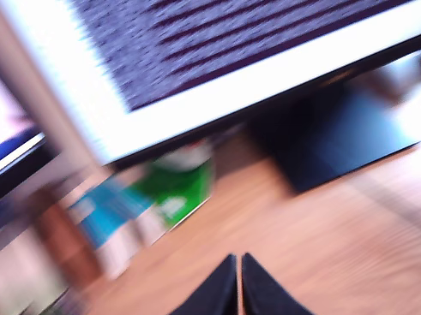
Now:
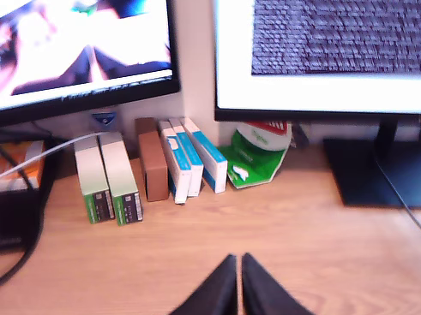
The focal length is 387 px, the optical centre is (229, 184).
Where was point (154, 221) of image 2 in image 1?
[98, 311]
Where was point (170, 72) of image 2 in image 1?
[39, 136]
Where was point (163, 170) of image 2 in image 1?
[81, 251]
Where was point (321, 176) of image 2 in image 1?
[260, 167]
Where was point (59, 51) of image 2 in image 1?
out of view
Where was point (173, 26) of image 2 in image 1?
[14, 86]
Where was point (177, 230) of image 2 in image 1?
[128, 311]
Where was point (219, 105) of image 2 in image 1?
[111, 155]
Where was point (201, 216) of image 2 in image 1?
[148, 279]
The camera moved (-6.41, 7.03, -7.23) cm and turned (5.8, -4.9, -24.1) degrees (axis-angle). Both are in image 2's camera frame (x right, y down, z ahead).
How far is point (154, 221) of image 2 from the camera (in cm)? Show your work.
Match in image 1: (98, 311)
Lens distortion: small
Corrected for the turn = (98, 311) rotated by (-5.8, 4.9, 24.1) degrees = (82, 291)
Shift in x = 82 - 154 = -72 px
Pixels from centre = 82 - 229 = -147 px
Depth = (focal length * move right - pixels from centre * move ahead) / shift = (387 * (-6.41) - (-147) * (-7.23)) / (-72) = (-2480.67 - 1062.81) / (-72) = -3543.48 / (-72) = 49.2 cm
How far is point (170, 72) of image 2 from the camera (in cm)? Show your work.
Match in image 1: (39, 136)
Lens distortion: small
Corrected for the turn = (39, 136) rotated by (-5.8, 4.9, 24.1) degrees = (106, 112)
Shift in x = 106 - 170 = -64 px
Pixels from centre = 106 - 229 = -123 px
Depth = (focal length * move right - pixels from centre * move ahead) / shift = (387 * (-6.41) - (-123) * (-7.23)) / (-64) = (-2480.67 - 889.29) / (-64) = -3369.96 / (-64) = 52.7 cm
